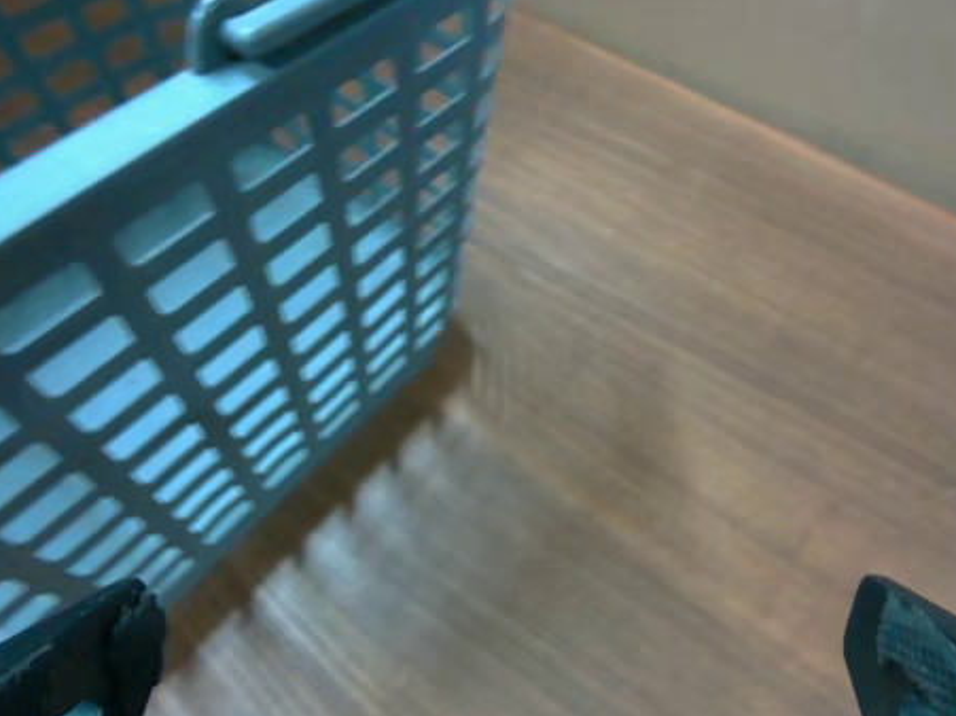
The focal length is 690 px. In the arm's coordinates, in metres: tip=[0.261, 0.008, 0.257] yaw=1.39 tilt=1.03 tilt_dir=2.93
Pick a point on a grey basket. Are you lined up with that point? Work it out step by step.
Grey basket: at (130, 331)
Going straight down, the gripper lands: below the image
Gap right in the image ~ -0.101 m
Gap up in the image ~ 0.088 m
Image right, in the arm's axes = (cos(yaw), sin(yaw)) = (cos(1.39), sin(1.39)) = (0.180, 0.984)
Image up, in the arm's axes = (-sin(yaw), cos(yaw)) = (-0.984, 0.180)
Move = gap right * image right + gap up * image up = -0.101 * (0.180, 0.984) + 0.088 * (-0.984, 0.180) = (-0.105, -0.084) m
New position = tip + move = (0.261, 0.008) + (-0.105, -0.084) = (0.156, -0.076) m
Distance to move = sqrt((-0.105)**2 + (-0.084)**2) = 0.134 m
Lined up (within 0.02 m)? 0.134 >= 0.02, so no
